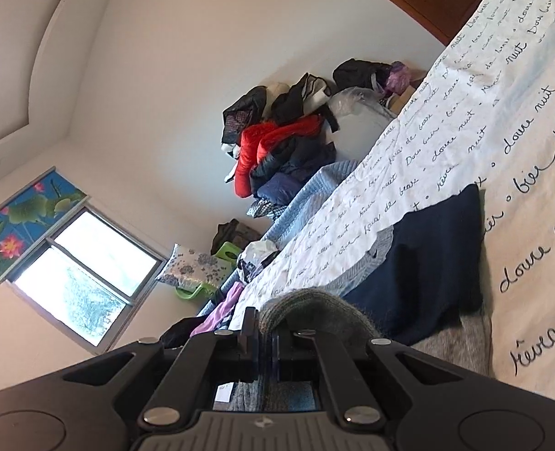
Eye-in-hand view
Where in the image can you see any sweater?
x=313, y=309

